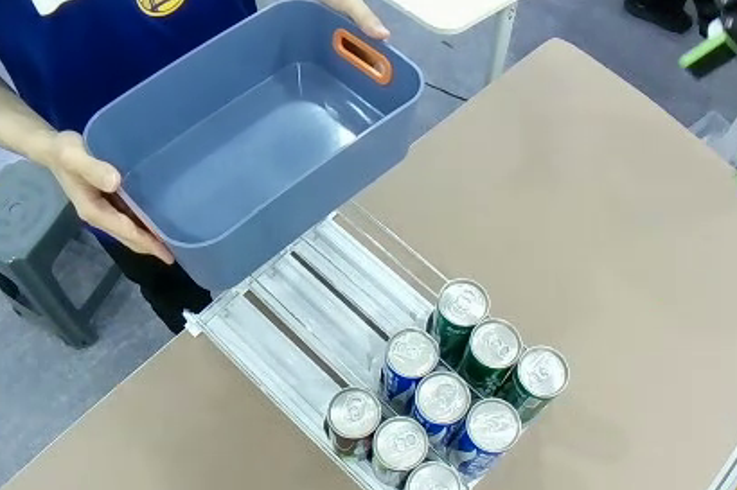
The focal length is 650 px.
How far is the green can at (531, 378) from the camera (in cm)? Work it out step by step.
Actual span ≈ 4.7 cm
Opposite edges: (518, 365), (553, 399)
Apparent span = √((553 - 518)² + (399 - 365)²) = 49 px
Depth = focal length · actual span / apparent span = 650 · 4.7 / 49 = 62.3 cm
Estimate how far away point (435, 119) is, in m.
2.047
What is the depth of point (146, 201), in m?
0.615
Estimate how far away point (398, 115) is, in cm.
53.5
